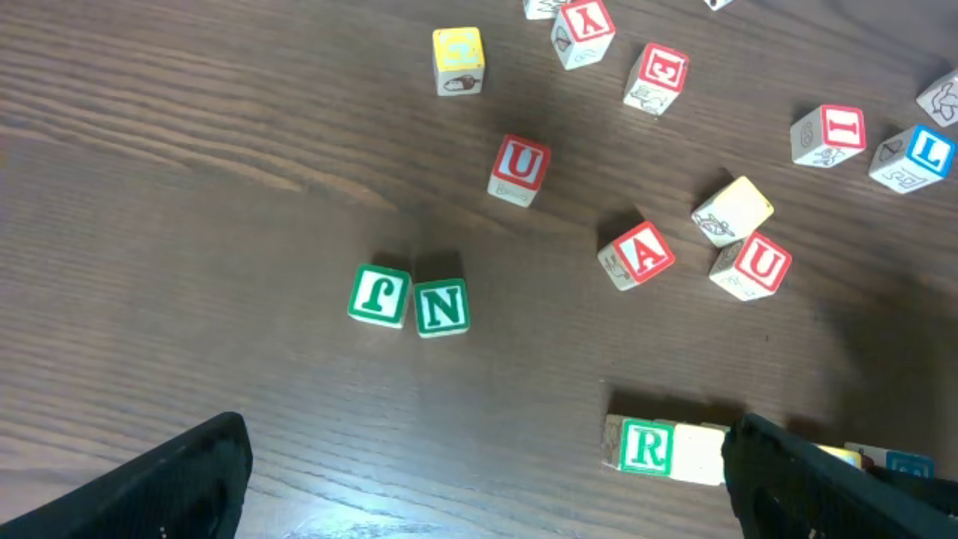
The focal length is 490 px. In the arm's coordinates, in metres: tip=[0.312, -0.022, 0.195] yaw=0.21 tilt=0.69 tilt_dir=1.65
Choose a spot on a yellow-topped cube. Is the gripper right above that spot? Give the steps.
Yellow-topped cube: pixel (457, 53)
Where the gripper would land: (441, 403)
Gap right in the image: about 0.003 m
Gap up in the image: about 0.215 m
Image right, in the arm's axes = (cos(yaw), sin(yaw)) = (cos(0.21), sin(0.21)) = (0.978, 0.208)
Image up, in the arm's axes = (-sin(yaw), cos(yaw)) = (-0.208, 0.978)
Move = gap right * image right + gap up * image up = 0.003 * (0.978, 0.208) + 0.215 * (-0.208, 0.978) = (-0.042, 0.211) m
Goal = tip + move = (0.312, -0.022) + (-0.042, 0.211) = (0.270, 0.189) m
Distance to move = sqrt((-0.042)^2 + 0.211^2) = 0.215 m
Lined up (within 0.02 m)? 0.215 >= 0.02, so no
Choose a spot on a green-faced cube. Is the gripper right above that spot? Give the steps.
Green-faced cube: pixel (380, 286)
Where the gripper would land: (441, 403)
Gap right in the image: about -0.037 m
Gap up in the image: about 0.064 m
Image right, in the arm's axes = (cos(yaw), sin(yaw)) = (cos(0.21), sin(0.21)) = (0.978, 0.208)
Image up, in the arm's axes = (-sin(yaw), cos(yaw)) = (-0.208, 0.978)
Move = gap right * image right + gap up * image up = -0.037 * (0.978, 0.208) + 0.064 * (-0.208, 0.978) = (-0.049, 0.055) m
Goal = tip + move = (0.312, -0.022) + (-0.049, 0.055) = (0.263, 0.033) m
Distance to move = sqrt((-0.049)^2 + 0.055^2) = 0.074 m
Lined up (within 0.02 m)? 0.074 >= 0.02, so no
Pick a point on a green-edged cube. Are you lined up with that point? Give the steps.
Green-edged cube: pixel (639, 440)
Where the gripper would land: (441, 403)
Gap right in the image: about 0.108 m
Gap up in the image: about -0.019 m
Image right, in the arm's axes = (cos(yaw), sin(yaw)) = (cos(0.21), sin(0.21)) = (0.978, 0.208)
Image up, in the arm's axes = (-sin(yaw), cos(yaw)) = (-0.208, 0.978)
Move = gap right * image right + gap up * image up = 0.108 * (0.978, 0.208) + (-0.019) * (-0.208, 0.978) = (0.110, 0.004) m
Goal = tip + move = (0.312, -0.022) + (0.110, 0.004) = (0.422, -0.018) m
Distance to move = sqrt(0.110^2 + 0.004^2) = 0.110 m
Lined up (within 0.02 m)? 0.110 >= 0.02, so no
